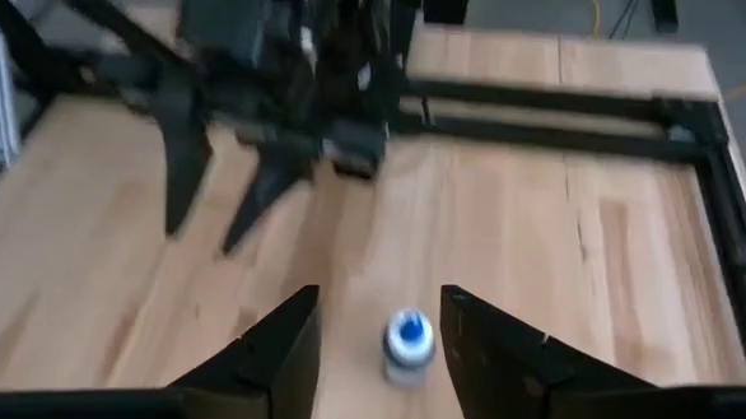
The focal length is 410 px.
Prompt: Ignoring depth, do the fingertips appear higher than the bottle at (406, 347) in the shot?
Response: Yes.

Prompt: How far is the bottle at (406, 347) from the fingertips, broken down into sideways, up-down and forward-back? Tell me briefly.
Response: Roughly 2.6 centimetres to the right, 9.4 centimetres down and 10.8 centimetres forward.

